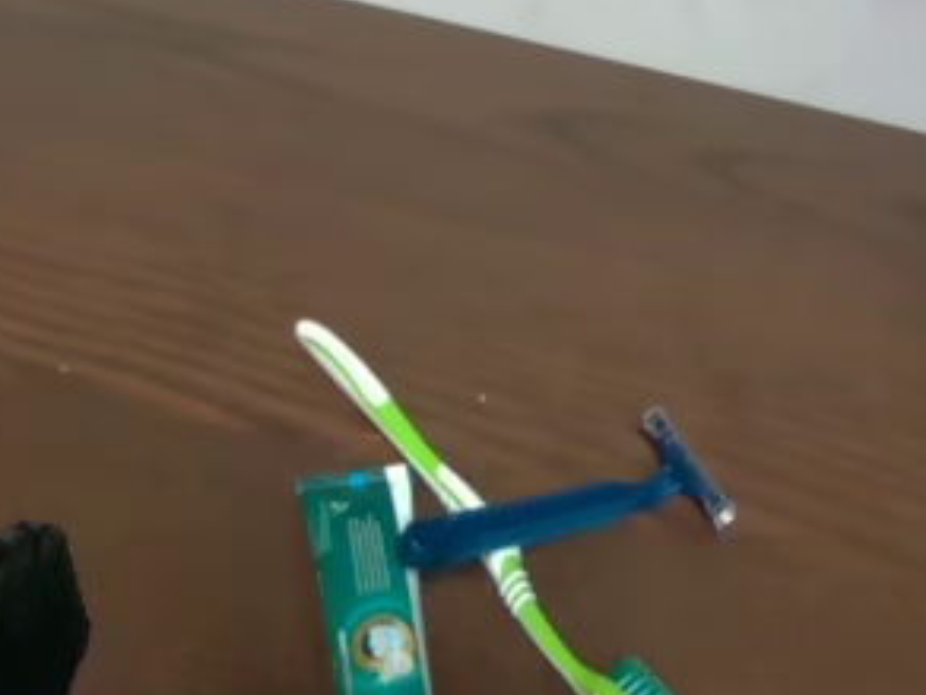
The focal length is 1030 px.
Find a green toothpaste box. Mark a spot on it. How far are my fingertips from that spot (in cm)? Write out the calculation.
Where the fingertips would meet: pixel (534, 570), depth ≈ 9.5 cm
Green toothpaste box: pixel (356, 503), depth ≈ 29.4 cm
Forward = object depth − fingertip depth = 29.4 − 9.5 = 19.9 cm
Right of the fingertips ≈ -5.3 cm
Down from the fingertips ≈ 5.1 cm
Total distance = √(forward² + right² + down²) = √(19.9² + (-5.3)² + 5.1²) = 21.2 cm
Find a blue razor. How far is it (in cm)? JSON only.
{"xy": [455, 537], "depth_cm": 28.6}
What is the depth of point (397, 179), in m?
0.466
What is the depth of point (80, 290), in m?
0.363
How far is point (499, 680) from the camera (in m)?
0.266
